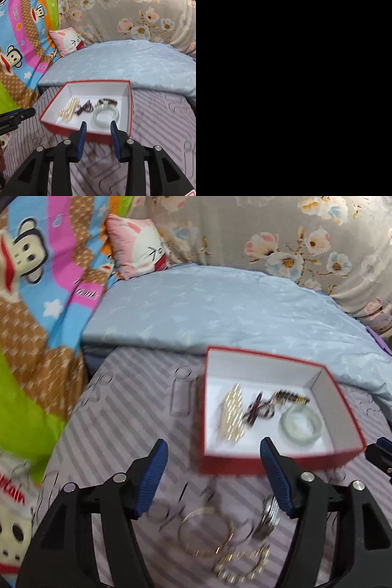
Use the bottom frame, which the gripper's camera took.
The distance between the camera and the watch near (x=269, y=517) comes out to 16.9 cm.
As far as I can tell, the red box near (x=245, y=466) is 17.7 cm from the camera.
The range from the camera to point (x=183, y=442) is 23.5 cm.
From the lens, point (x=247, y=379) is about 32.1 cm away.
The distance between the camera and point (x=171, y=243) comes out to 78.1 cm.
